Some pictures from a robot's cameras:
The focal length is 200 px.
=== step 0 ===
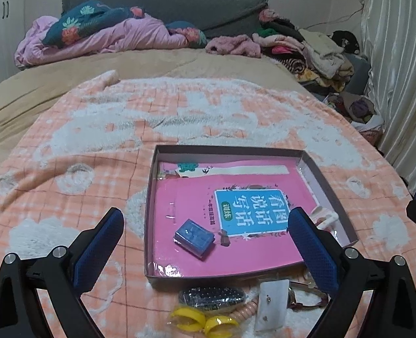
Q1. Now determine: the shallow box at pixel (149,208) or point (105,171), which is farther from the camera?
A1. point (105,171)

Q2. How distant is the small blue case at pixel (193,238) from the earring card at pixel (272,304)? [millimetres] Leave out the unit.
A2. 126

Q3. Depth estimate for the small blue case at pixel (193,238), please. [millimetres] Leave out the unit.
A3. 237

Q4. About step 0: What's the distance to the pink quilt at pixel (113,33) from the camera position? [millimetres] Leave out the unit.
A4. 1040

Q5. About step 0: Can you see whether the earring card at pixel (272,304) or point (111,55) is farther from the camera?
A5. point (111,55)

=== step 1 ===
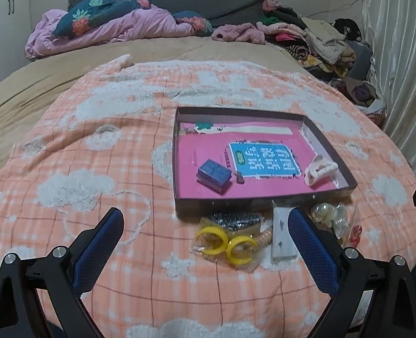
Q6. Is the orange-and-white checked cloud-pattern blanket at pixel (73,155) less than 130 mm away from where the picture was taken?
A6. nope

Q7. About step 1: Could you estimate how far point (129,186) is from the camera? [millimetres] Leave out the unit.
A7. 282

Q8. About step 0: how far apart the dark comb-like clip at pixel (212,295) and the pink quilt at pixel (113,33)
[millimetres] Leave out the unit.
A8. 1497

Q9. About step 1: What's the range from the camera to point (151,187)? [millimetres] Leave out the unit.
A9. 288

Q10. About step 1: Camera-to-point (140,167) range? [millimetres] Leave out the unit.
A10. 315

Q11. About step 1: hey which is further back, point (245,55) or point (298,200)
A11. point (245,55)

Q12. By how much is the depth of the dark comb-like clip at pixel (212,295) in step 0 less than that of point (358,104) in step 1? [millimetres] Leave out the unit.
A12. 1028

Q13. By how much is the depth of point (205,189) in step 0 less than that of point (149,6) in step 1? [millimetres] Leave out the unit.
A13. 968

